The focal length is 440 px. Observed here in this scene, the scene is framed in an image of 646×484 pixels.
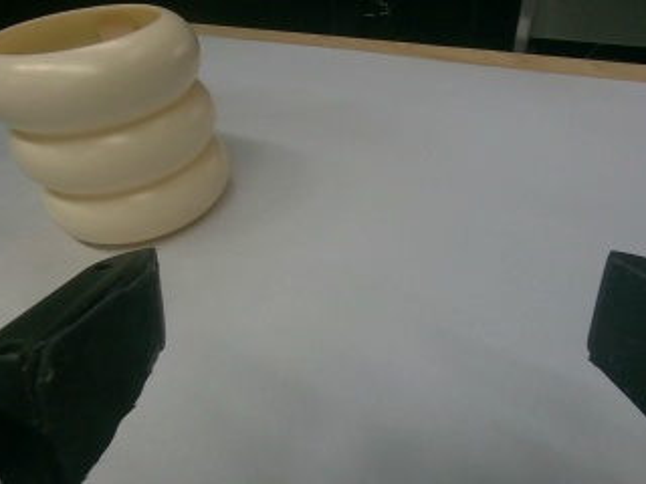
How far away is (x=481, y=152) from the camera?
0.901ft

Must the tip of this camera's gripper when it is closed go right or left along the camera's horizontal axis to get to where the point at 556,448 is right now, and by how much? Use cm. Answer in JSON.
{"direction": "right", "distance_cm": 6.4}

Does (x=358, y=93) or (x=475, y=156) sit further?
(x=358, y=93)

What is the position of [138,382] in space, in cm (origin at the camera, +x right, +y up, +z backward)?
(-3.3, -2.5, -7.8)

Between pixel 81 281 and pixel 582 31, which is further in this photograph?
pixel 582 31

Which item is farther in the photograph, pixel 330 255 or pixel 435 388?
pixel 330 255

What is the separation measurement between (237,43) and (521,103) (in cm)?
31.8

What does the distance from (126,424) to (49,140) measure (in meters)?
0.126

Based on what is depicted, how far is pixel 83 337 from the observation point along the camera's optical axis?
0.208 ft

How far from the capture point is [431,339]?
174 mm

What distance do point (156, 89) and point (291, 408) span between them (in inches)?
5.68

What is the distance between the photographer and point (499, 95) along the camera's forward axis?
13.09 inches

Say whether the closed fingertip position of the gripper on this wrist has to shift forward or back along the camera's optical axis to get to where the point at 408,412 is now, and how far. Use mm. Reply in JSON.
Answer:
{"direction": "forward", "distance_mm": 41}

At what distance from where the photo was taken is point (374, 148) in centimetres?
28.9

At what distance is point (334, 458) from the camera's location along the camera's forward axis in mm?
143

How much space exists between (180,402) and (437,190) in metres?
0.170

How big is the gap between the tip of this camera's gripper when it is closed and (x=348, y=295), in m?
0.085

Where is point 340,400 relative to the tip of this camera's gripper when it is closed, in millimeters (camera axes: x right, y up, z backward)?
(-4, -51, -47)

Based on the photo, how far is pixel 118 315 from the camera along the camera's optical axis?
7.1 cm

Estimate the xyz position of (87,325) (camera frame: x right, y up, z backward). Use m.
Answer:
(-0.034, -0.012, -0.064)

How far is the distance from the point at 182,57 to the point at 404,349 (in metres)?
0.160

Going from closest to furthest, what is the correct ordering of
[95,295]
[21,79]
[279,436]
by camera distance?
[95,295] → [279,436] → [21,79]

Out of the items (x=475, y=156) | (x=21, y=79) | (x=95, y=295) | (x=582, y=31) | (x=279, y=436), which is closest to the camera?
(x=95, y=295)

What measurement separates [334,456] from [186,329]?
84 millimetres

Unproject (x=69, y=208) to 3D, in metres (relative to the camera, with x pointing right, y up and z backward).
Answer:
(-0.126, 0.017, -0.219)

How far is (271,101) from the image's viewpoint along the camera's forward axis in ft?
1.186

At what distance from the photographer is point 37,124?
7.25 inches
